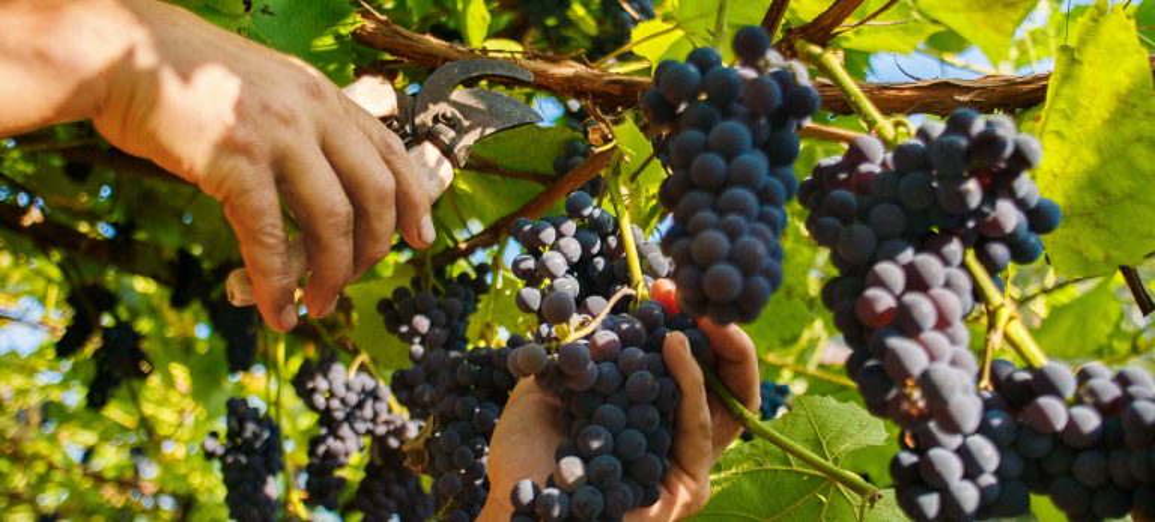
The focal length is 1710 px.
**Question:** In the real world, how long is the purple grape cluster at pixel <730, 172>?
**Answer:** 13.6 cm

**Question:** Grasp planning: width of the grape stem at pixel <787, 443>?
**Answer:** 0.7 cm

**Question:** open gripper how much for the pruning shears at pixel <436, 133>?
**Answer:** 5.6 cm

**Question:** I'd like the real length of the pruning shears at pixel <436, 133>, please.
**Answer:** 23.2 cm

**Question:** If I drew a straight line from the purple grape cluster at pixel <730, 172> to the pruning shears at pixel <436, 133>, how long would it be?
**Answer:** 31.7 cm

